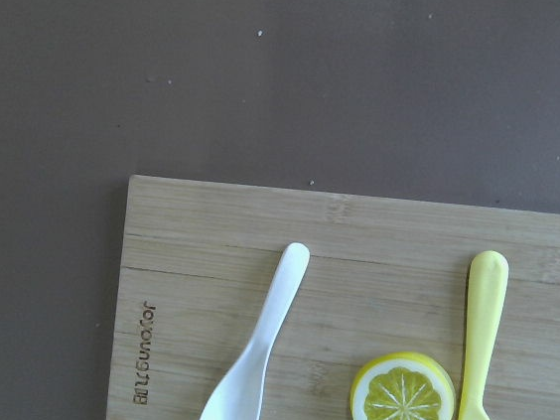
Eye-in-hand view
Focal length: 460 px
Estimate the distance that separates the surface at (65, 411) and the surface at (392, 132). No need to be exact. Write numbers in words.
thirty centimetres
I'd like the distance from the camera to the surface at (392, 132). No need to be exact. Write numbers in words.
thirty centimetres
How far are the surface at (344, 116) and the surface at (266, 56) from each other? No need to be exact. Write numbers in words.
seven centimetres
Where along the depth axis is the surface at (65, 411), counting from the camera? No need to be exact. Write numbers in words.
thirty-three centimetres
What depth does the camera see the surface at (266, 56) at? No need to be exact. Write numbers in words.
thirty-two centimetres
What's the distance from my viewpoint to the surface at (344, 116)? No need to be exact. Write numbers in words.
thirty-one centimetres
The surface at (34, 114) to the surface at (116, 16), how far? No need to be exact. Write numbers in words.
nine centimetres
